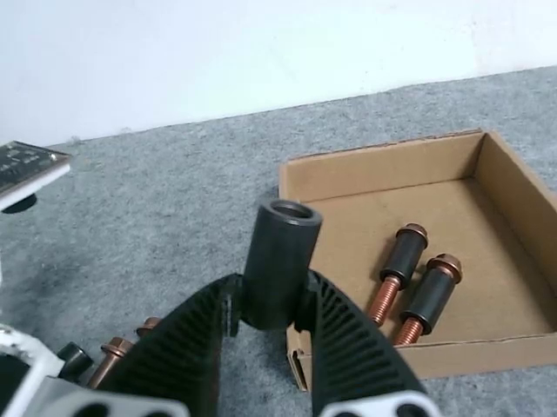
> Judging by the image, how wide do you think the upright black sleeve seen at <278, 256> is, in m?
0.019 metres
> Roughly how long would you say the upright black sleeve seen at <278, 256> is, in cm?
4.1 centimetres
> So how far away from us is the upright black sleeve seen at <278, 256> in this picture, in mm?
113 millimetres
